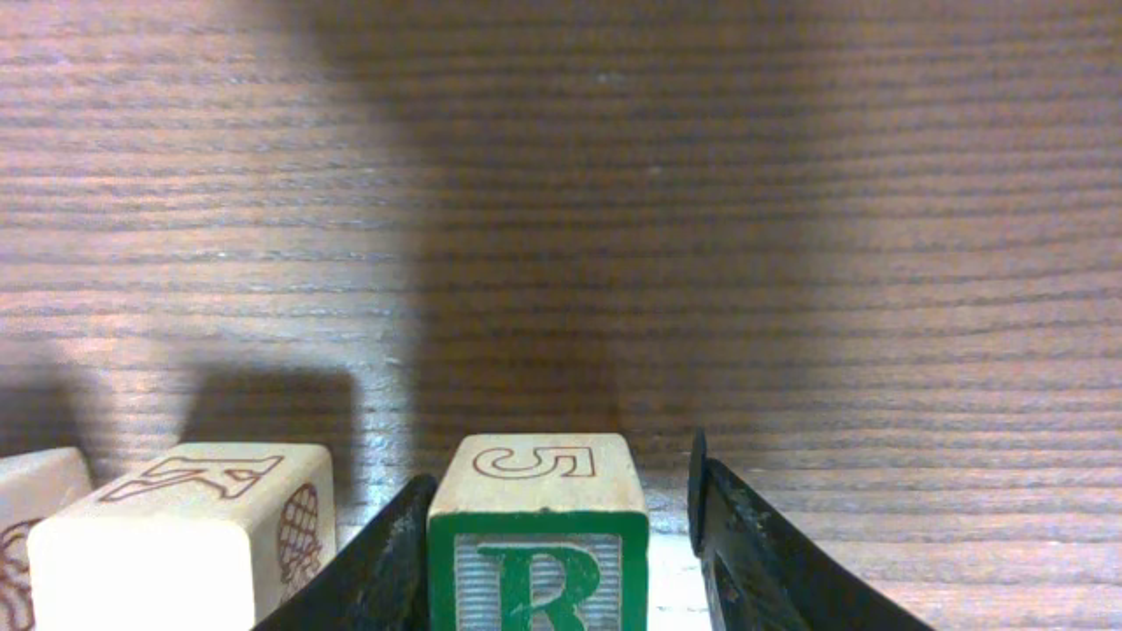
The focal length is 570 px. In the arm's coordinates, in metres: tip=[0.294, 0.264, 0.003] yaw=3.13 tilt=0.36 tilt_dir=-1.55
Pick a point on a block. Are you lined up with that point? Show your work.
Block: at (539, 524)
Spot straight below the gripper: (554, 521)
Error right in the image ≈ -0.001 m
Error up in the image ≈ 0.008 m
Image right, in the arm's axes = (cos(yaw), sin(yaw)) = (cos(3.13), sin(3.13)) = (-1.000, 0.012)
Image up, in the arm's axes = (-sin(yaw), cos(yaw)) = (-0.012, -1.000)
Move = error right * image right + error up * image up = -0.001 * (-1.000, 0.012) + 0.008 * (-0.012, -1.000) = (0.001, -0.008) m
Goal = tip + move = (0.294, 0.264) + (0.001, -0.008) = (0.295, 0.256) m
Length of the move = sqrt(0.001^2 + (-0.008)^2) = 0.008 m
Lined up (within 0.02 m)? 0.008 < 0.02, so yes
